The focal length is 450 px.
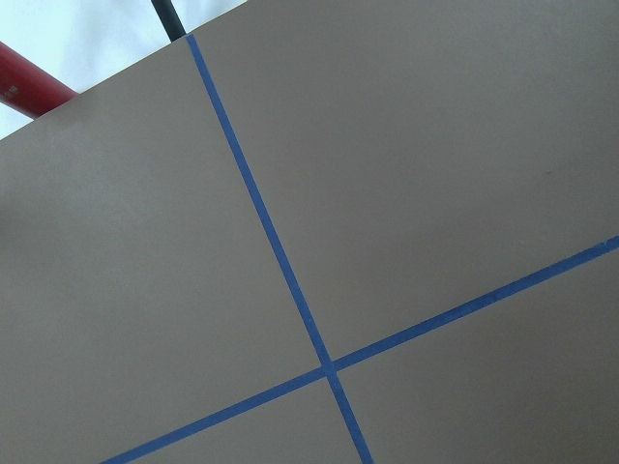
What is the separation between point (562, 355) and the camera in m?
0.382

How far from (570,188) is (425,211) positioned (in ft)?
0.419

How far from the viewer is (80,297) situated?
0.486 metres

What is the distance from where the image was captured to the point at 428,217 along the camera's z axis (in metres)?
0.423

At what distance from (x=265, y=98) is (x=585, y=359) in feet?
1.276

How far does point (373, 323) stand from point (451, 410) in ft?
0.325

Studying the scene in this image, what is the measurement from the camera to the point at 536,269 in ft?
1.302

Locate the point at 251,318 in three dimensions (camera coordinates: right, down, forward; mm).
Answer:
(-57, 83, 443)

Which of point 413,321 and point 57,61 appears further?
point 57,61

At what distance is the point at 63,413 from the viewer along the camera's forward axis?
46.9 cm

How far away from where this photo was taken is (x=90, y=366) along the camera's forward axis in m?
0.471

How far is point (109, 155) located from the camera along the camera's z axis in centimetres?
50.9

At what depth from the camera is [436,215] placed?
1.386 ft

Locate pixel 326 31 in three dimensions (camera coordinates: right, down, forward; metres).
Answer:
(0.017, -0.216, 0.477)

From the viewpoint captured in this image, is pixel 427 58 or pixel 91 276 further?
pixel 91 276

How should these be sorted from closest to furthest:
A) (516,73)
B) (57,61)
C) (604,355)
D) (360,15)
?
1. (604,355)
2. (516,73)
3. (360,15)
4. (57,61)

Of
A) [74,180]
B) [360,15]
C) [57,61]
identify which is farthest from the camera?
[57,61]

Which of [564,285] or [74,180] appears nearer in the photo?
[564,285]

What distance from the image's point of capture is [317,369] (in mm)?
422

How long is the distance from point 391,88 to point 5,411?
533 millimetres

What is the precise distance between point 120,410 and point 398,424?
0.277 metres

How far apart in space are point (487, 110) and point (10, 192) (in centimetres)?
53.7

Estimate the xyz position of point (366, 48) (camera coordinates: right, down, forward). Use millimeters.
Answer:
(58, -192, 464)
